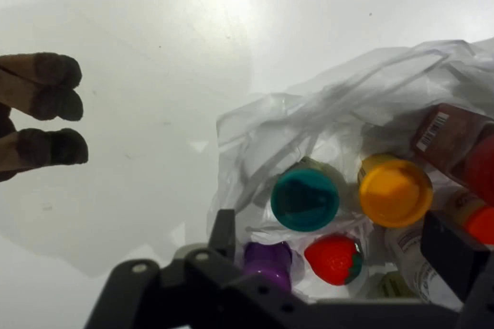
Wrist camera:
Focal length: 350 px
Judging by the image, how wide do you think the teal-lidded tub at (304, 201) is?
About 2.0 inches
the yellow-lidded tub at (396, 193), width
About 2.0 inches
Would a ruler show the red strawberry at (334, 260) as wider than 0.7 inches? (yes/no)
Yes
Is it the red strawberry at (334, 260) or the yellow-lidded tub at (396, 193) that's closer to the camera?
The yellow-lidded tub
Estimate, in the real 3D scene, the distance from the yellow-lidded tub at (396, 193) to the teal-lidded tub at (304, 201).
About 2.6 inches
